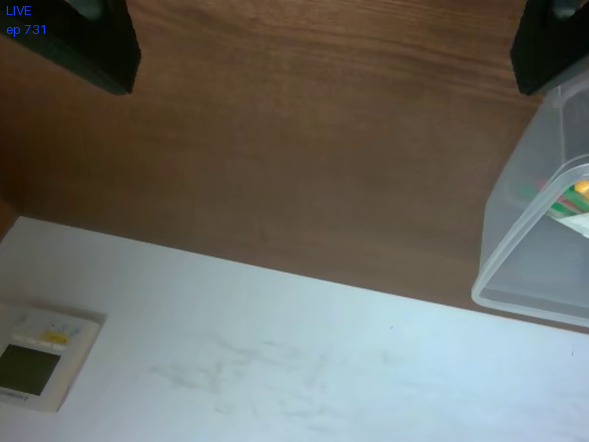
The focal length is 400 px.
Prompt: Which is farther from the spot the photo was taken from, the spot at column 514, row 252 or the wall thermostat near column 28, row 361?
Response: the wall thermostat near column 28, row 361

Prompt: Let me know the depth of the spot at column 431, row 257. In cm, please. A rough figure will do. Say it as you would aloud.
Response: forty-nine centimetres

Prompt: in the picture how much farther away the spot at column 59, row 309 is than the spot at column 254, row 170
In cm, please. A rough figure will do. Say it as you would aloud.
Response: twenty centimetres

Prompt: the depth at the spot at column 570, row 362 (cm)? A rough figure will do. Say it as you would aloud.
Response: fifty-four centimetres

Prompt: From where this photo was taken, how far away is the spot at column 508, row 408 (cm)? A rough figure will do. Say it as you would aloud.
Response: fifty-two centimetres

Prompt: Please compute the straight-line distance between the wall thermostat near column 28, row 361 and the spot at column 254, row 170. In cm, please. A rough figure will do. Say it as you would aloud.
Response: forty-four centimetres

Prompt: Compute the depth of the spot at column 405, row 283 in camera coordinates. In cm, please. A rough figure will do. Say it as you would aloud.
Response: fifty-seven centimetres

